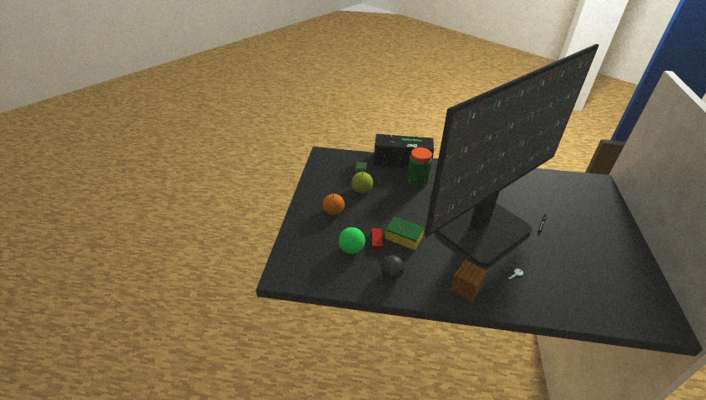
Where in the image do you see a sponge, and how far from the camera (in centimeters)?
(404, 232), 105.9 centimeters

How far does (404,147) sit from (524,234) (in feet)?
1.41

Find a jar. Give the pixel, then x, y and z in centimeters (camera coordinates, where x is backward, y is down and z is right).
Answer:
[419, 167], at (-120.2, -9.6, 19.2)

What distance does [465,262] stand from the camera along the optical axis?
96.2 centimetres

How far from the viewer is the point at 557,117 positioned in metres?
1.02

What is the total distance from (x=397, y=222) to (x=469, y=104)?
1.416ft

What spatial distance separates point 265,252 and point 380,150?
3.567 ft

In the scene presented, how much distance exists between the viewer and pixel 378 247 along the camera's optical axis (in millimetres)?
1057

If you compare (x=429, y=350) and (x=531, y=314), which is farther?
(x=429, y=350)

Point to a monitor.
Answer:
[500, 154]

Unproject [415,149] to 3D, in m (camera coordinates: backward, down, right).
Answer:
(-1.220, -0.149, 0.183)

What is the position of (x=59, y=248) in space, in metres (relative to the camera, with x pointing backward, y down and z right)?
(-2.136, 0.252, -1.516)

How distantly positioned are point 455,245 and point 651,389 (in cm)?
58.4

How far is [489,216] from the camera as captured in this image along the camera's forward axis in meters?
1.10

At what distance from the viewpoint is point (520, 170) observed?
104.7 centimetres

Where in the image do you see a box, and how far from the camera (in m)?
(398, 149), 1.285 m

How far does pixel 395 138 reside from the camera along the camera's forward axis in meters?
1.31

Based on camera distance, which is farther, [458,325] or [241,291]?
[241,291]

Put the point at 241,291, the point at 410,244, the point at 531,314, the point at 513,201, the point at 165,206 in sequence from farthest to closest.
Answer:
the point at 165,206 > the point at 241,291 > the point at 513,201 > the point at 410,244 > the point at 531,314

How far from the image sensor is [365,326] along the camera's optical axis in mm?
1823

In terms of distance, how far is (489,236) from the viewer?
1.09 meters
